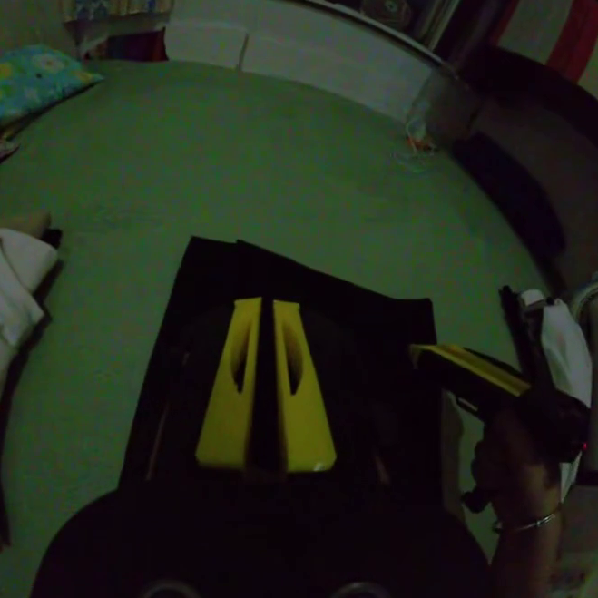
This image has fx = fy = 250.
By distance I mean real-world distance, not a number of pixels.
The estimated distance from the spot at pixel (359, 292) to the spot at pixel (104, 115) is 0.659 metres.
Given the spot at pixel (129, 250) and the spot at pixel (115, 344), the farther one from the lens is the spot at pixel (129, 250).
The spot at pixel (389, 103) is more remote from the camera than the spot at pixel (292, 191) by 0.699 metres.
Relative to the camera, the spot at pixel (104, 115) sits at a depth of 0.383 metres.
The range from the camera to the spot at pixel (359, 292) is 0.295 metres.
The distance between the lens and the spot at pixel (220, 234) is 0.282 metres.
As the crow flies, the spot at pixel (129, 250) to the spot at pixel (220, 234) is 0.105 metres.
